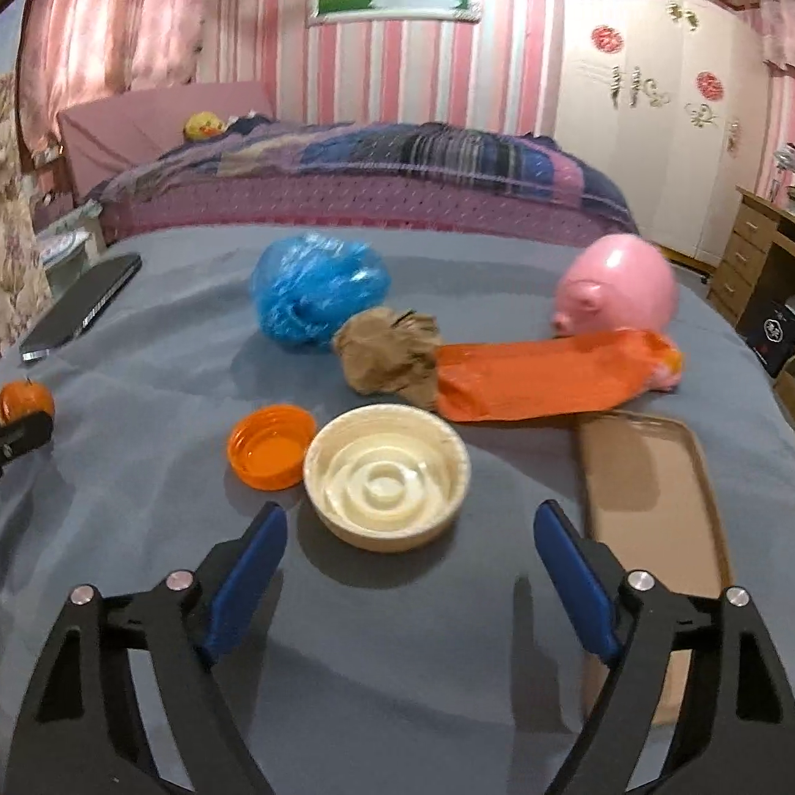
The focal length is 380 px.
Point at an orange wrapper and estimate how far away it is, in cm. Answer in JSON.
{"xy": [548, 377], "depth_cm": 17.1}
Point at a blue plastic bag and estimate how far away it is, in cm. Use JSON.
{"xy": [319, 291], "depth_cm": 18.2}
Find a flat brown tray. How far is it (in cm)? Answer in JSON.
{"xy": [652, 490], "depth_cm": 14.5}
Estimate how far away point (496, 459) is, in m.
0.16
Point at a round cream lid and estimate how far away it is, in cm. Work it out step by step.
Pixel: (386, 484)
Opposite edges: (305, 458), (464, 497)
Span in pixels = sqrt((464 - 305)^2 + (497 - 458)^2) = 164 px
Physical span: about 6.0 cm
Distance from the camera = focal length * physical span / span in pixels = 380 * 6.0 / 164 = 13.9 cm
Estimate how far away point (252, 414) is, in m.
0.16
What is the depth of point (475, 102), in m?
2.10
